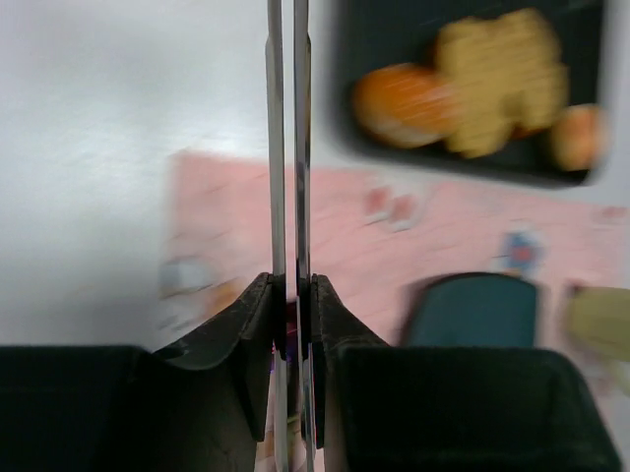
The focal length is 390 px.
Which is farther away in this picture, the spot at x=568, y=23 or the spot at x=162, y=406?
the spot at x=568, y=23
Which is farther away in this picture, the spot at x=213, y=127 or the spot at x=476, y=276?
the spot at x=476, y=276
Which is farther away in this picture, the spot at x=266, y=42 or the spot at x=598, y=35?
the spot at x=598, y=35
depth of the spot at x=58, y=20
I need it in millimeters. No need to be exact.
208 millimetres
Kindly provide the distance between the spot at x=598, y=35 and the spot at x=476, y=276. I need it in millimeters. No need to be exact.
325 millimetres
